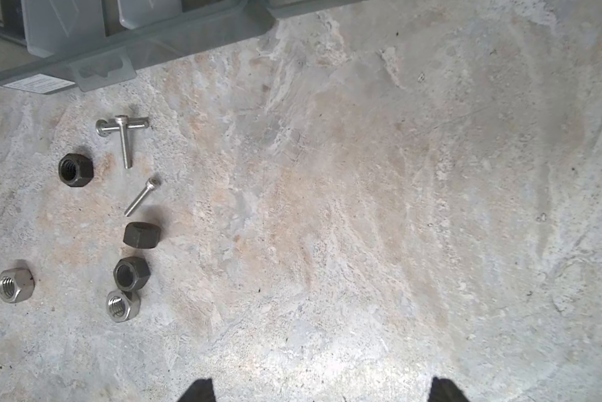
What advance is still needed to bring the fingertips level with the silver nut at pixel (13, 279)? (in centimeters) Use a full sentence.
For the fingertips to be even with the silver nut at pixel (13, 279), the arm must advance 16.4 centimeters.

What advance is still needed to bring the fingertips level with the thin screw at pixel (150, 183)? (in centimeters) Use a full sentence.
For the fingertips to be even with the thin screw at pixel (150, 183), the arm must advance 16.5 centimeters.

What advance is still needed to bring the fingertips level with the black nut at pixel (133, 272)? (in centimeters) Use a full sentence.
For the fingertips to be even with the black nut at pixel (133, 272), the arm must advance 15.0 centimeters.

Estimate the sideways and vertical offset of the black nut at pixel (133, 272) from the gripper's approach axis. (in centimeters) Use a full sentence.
The in-plane displacement from the gripper axis to the black nut at pixel (133, 272) amounts to 13.6 centimeters to the left and 7.7 centimeters down.

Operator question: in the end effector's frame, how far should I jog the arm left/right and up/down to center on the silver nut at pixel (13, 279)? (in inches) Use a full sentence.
The alignment correction needed for the silver nut at pixel (13, 279) in the gripper's frame is 9.5 inches to the left and 3.7 inches down.

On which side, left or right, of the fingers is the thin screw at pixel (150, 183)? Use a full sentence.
Horizontally, the thin screw at pixel (150, 183) is offset from the gripper to the left.

